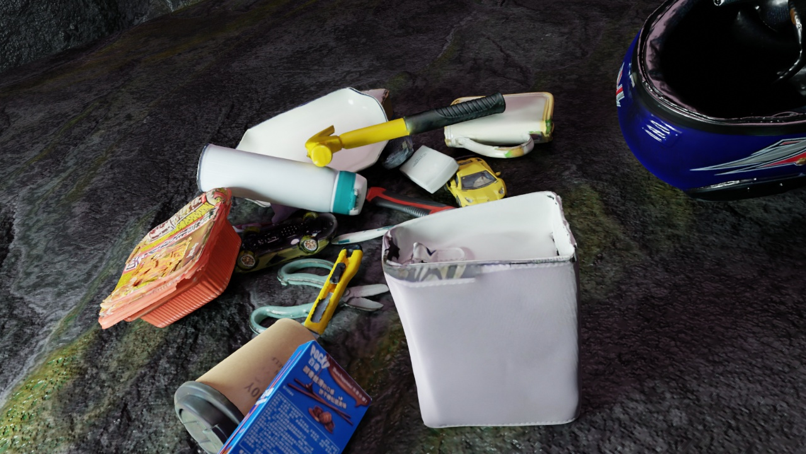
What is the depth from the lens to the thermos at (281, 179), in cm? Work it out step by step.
Opposite edges: (197, 166), (365, 199)
Physical size across the line of sight ≈ 23.8 cm
Apparent size = √((365 − 197)² + (199 − 166)²) = 171 px
Focal length ≈ 580 px
Distance from the camera = focal length × physical size / apparent size = 580 × 23.8 / 171 = 80.7 cm
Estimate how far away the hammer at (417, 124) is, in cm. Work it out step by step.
Opposite edges: (307, 152), (501, 94)
Physical size across the line of sight ≈ 29.5 cm
Apparent size = √((501 − 307)² + (152 − 94)²) = 202 px
Distance from the camera = focal length × physical size / apparent size = 580 × 29.5 / 202 = 84.7 cm
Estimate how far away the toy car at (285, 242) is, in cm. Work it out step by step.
Opposite edges: (238, 252), (337, 228)
Physical size across the line of sight ≈ 13.7 cm
Apparent size = √((337 − 238)² + (252 − 228)²) = 102 px
Distance from the camera = focal length × physical size / apparent size = 580 × 13.7 / 102 = 77.9 cm
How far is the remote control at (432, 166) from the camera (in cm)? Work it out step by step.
Opposite edges: (413, 152), (448, 180)
Physical size across the line of sight ≈ 6.5 cm
Apparent size = √((448 − 413)² + (180 − 152)²) = 45 px
Distance from the camera = focal length × physical size / apparent size = 580 × 6.5 / 45 = 83.8 cm
